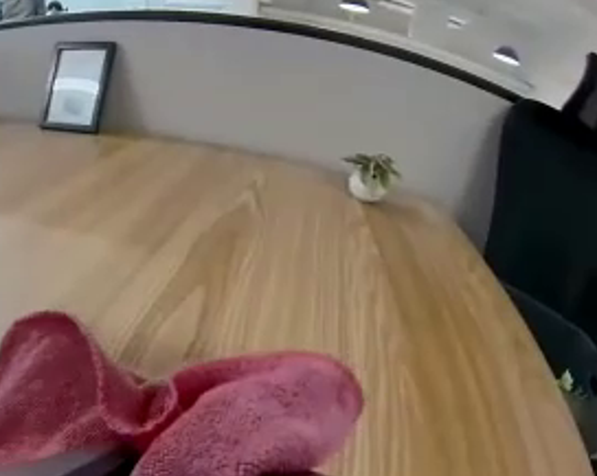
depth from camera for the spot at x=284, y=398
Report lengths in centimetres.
Close to 9.5 cm.
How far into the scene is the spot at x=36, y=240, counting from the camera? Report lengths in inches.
The spot at x=36, y=240 sits about 10.3 in away.
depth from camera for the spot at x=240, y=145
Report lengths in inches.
Its depth is about 27.3 in.
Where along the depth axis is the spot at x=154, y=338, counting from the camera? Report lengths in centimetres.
Estimated at 21.0 cm.
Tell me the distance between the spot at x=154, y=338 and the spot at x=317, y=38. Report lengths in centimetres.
Just about 61.8 cm.
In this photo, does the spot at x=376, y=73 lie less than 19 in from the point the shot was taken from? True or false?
false
